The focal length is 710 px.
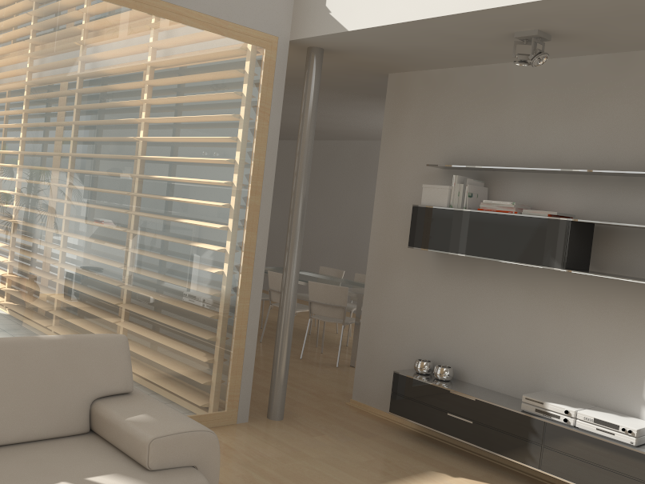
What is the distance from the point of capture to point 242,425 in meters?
4.96

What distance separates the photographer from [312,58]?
5.03m

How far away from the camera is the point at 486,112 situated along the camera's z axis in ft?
16.5

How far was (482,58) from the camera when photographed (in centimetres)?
485

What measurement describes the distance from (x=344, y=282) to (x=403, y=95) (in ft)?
10.2

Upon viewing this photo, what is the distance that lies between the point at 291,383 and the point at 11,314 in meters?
2.96

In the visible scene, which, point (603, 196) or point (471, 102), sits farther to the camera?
point (471, 102)

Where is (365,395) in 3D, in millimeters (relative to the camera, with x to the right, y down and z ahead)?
(344, 1229, 5722)

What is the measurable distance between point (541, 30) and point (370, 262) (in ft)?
7.72

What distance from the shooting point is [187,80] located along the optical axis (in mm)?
4396

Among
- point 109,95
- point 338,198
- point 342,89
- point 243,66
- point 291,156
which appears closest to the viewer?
point 109,95

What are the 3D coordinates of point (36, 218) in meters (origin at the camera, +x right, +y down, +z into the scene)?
(-1.57, -0.13, 3.85)

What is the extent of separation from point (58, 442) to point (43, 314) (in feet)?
3.57

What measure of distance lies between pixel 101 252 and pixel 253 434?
5.35 feet

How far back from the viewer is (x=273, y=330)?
8.77 meters

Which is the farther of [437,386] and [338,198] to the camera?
[338,198]

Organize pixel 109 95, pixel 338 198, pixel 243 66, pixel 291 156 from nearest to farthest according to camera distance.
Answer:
pixel 109 95, pixel 243 66, pixel 338 198, pixel 291 156

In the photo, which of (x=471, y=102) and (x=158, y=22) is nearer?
(x=158, y=22)

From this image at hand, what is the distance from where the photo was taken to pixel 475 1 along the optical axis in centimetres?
380

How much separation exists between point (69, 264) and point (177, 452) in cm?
155

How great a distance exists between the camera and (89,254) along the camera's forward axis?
4.09m

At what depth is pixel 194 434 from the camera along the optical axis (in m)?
2.99

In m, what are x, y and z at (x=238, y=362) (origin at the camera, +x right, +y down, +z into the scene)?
(-0.58, 0.83, 4.92)
